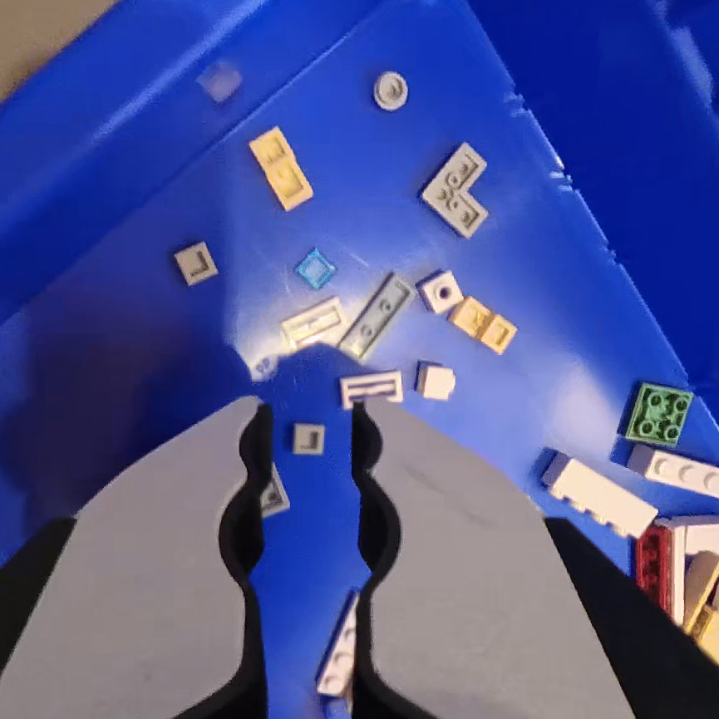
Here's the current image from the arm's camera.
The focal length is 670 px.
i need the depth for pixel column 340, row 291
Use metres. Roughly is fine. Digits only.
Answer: 0.18
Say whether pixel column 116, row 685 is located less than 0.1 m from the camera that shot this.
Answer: yep
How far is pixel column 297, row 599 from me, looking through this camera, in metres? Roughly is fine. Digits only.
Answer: 0.18
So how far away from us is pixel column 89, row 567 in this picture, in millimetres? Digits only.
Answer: 81
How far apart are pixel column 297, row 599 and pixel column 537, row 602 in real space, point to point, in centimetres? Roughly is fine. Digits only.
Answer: 12
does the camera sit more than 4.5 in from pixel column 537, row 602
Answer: nope
